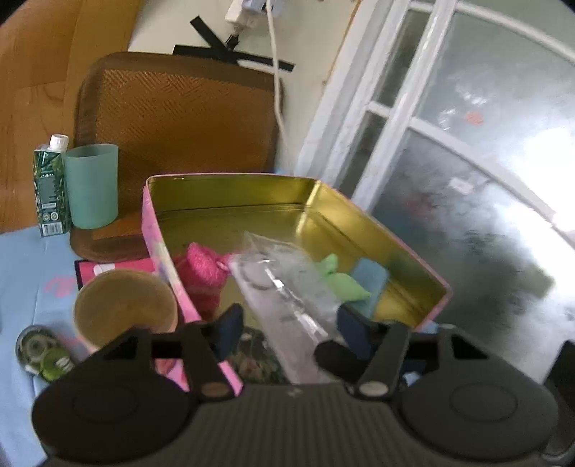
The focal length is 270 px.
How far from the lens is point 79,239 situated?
245mm

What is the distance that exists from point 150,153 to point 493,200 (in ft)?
1.706

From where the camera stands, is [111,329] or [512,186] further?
[512,186]

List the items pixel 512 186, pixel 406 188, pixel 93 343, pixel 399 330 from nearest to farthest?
pixel 399 330 < pixel 93 343 < pixel 512 186 < pixel 406 188

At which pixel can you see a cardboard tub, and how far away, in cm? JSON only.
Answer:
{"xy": [124, 305], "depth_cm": 15.5}

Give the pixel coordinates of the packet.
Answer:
(288, 298)

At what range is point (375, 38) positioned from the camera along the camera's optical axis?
1.343 ft

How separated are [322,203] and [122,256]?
32.5cm

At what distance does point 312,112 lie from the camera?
515 millimetres

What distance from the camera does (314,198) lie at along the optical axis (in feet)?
1.519

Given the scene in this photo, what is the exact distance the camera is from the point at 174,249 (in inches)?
11.36

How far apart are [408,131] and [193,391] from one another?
1.550 ft

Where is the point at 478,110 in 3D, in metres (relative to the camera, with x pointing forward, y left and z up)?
(0.305, -0.290, 0.208)

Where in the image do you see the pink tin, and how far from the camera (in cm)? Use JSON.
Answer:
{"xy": [374, 222], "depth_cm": 37.9}

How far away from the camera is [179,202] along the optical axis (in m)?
0.324

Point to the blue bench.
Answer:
[22,258]

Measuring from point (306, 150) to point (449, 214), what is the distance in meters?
0.329

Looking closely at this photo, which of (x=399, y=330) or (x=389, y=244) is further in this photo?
(x=389, y=244)

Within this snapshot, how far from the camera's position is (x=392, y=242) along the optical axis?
14.10 inches

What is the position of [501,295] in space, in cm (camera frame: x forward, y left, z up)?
(32.4, -33.0, -8.6)

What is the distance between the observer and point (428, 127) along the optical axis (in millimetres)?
370
